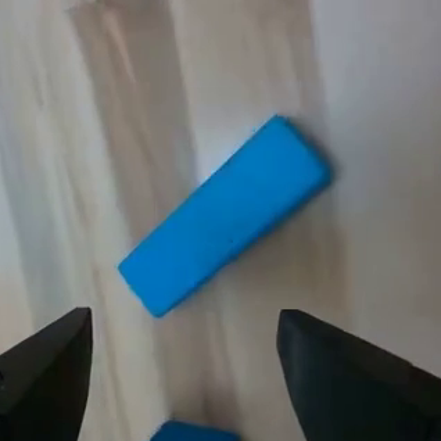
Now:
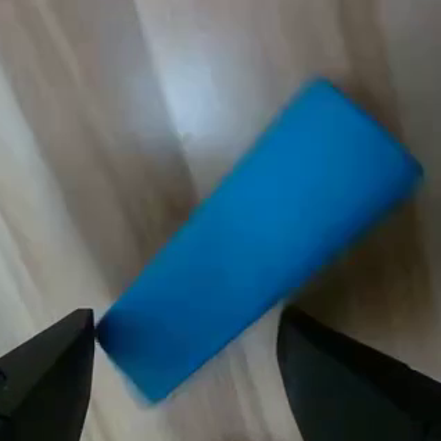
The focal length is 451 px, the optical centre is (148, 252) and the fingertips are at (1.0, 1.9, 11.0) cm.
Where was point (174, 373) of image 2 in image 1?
[166, 296]
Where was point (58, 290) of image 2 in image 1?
[99, 240]
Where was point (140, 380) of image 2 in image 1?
[146, 300]
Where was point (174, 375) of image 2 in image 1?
[166, 297]
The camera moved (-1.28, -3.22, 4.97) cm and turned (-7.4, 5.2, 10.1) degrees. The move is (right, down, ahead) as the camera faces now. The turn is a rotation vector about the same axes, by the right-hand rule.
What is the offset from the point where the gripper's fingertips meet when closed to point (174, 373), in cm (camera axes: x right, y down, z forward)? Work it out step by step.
Match in image 1: (166, 296)
Lens distortion: small
Corrected for the turn = (166, 296) rotated by (7.4, -5.2, -10.1) degrees = (127, 238)
Parallax in y = 238 − 373 = -135 px
Pixels from centre = 238 − 252 = -14 px
Depth = (focal length × move down − pixels from centre × move ahead) / parallax = (451 × (-3.22) − (-14) × 4.97) / (-135) = (-1452.22 − (-69.58)) / (-135) = -1382.64 / (-135) = 10.2 cm
Right of the camera = (x − centre x) × depth / focal length = (174 − 148) × 10.2 / 451 = 0.6 cm
Down from the camera = (y − centre y) × depth / focal length = (373 − 252) × 10.2 / 451 = 2.7 cm
Offset = (right, down, depth) − fingertips = (0.6, 2.7, 10.2) − (1.0, 1.9, 11.0) = (-0.4, 0.8, -0.8) cm
Would closing now pinch that exact spot? yes
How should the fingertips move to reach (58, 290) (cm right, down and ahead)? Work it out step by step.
Match in image 1: (99, 240)
Lens distortion: small
Corrected for the turn = (99, 240) rotated by (7.4, -5.2, -10.1) degrees = (50, 194)
Parallax in y = 194 − 290 = -96 px
Pixels from centre = 194 − 252 = -58 px
Depth = (focal length × move down − pixels from centre × move ahead) / parallax = (451 × (-3.22) − (-58) × 4.97) / (-96) = (-1452.22 − (-288.26)) / (-96) = -1163.96 / (-96) = 12.1 cm
Right of the camera = (x − centre x) × depth / focal length = (58 − 148) × 12.1 / 451 = -2.4 cm
Down from the camera = (y − centre y) × depth / focal length = (290 − 252) × 12.1 / 451 = 1.0 cm
Offset = (right, down, depth) − fingertips = (-2.4, 1.0, 12.1) − (1.0, 1.9, 11.0) = (-3.4, -0.9, 1.1) cm
Would closing now pinch that exact spot? maybe
